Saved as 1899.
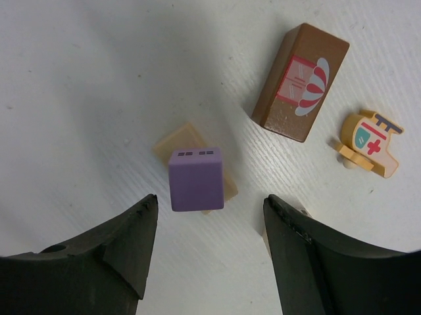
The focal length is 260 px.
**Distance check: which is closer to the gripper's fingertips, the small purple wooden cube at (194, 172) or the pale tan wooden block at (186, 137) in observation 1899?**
small purple wooden cube

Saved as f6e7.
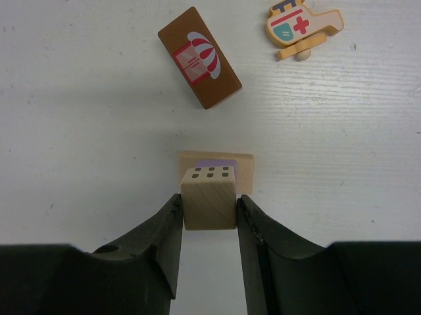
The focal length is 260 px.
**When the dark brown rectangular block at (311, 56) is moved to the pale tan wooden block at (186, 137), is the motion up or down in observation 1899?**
down

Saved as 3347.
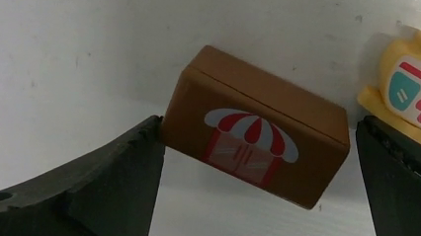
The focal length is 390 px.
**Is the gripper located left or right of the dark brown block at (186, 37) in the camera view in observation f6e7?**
right

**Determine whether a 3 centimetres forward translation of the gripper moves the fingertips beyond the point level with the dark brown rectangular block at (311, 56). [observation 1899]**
No.

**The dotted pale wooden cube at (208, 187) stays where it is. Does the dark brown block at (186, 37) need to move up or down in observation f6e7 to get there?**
down

